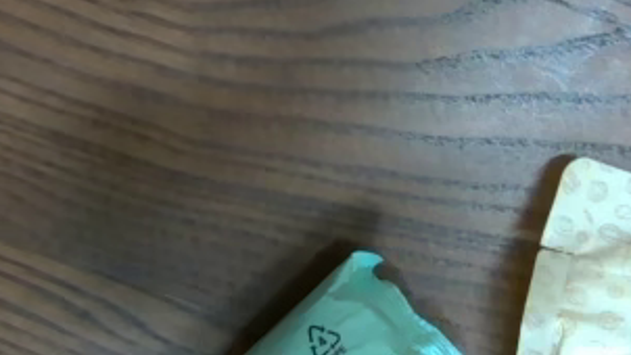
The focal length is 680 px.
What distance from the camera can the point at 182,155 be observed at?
0.21 meters

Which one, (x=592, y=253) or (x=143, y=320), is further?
(x=143, y=320)

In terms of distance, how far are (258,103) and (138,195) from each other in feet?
0.15

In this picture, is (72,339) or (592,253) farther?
(72,339)

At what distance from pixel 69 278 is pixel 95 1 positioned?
87mm

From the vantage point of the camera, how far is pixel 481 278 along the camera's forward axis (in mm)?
209

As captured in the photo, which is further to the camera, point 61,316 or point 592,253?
point 61,316

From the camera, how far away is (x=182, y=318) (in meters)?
0.21

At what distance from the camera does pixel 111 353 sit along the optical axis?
21.7cm

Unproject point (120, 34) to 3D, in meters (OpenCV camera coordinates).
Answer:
(-0.059, -0.043, 0.203)

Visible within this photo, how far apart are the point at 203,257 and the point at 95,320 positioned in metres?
0.04

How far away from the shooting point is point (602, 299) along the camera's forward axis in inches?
7.16

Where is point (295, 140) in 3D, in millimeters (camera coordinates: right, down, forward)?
(-6, -11, 206)

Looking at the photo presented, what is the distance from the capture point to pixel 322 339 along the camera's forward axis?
18.7 centimetres

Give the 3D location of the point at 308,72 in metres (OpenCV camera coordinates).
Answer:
(-0.003, -0.031, 0.203)

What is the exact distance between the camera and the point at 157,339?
21.5 cm

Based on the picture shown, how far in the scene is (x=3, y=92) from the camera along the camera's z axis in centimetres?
20.7

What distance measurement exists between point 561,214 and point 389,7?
7.5 centimetres

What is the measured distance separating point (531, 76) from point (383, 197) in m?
0.05

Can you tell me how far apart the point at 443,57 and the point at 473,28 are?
1.1 centimetres

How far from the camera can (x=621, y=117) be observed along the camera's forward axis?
0.20 m
